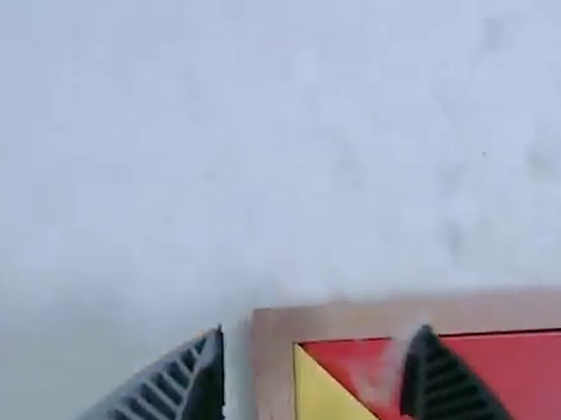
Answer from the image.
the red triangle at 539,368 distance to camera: 14.9 centimeters
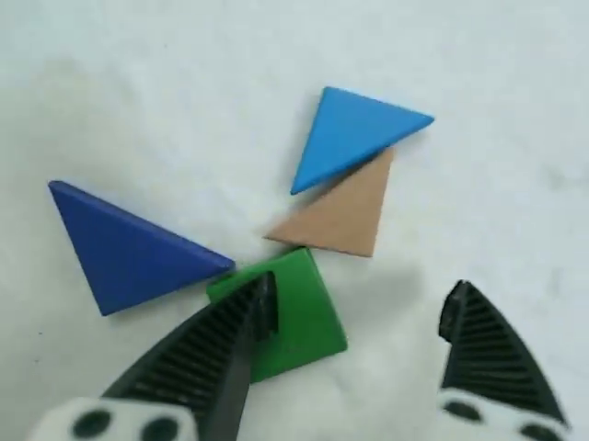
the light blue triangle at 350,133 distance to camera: 12.0 centimeters
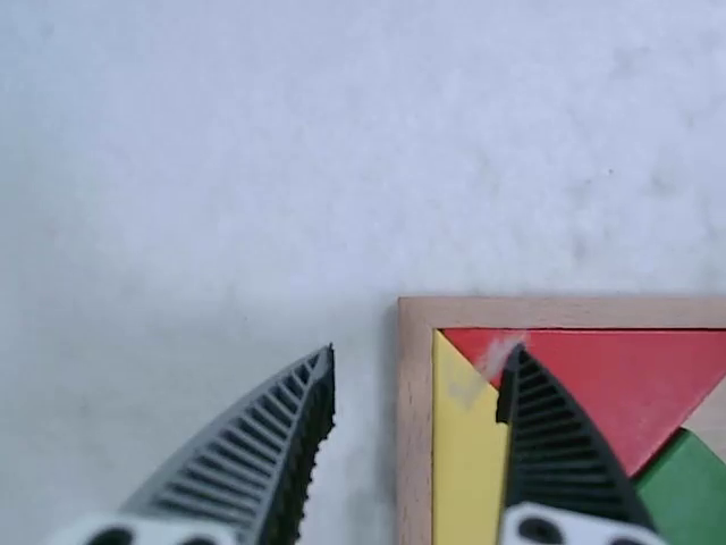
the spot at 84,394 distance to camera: 15.7 centimeters
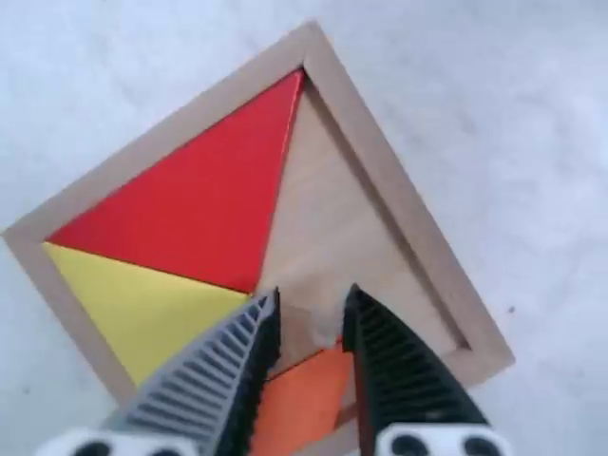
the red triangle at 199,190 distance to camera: 12.9 centimeters
